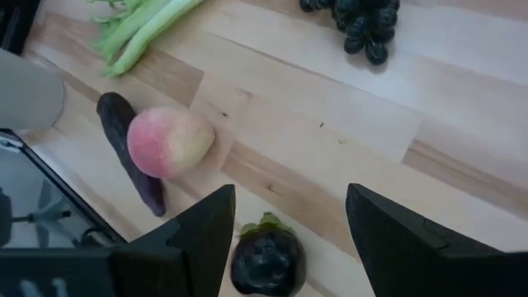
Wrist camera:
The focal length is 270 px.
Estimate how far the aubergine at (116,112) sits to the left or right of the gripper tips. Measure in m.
Left by 0.191 m
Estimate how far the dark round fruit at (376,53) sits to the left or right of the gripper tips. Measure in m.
Right by 0.079 m
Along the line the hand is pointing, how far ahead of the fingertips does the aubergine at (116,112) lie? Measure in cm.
Around 21.6 cm
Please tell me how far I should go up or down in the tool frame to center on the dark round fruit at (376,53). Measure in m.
Up by 0.052 m
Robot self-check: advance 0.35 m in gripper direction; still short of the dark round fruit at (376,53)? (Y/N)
N
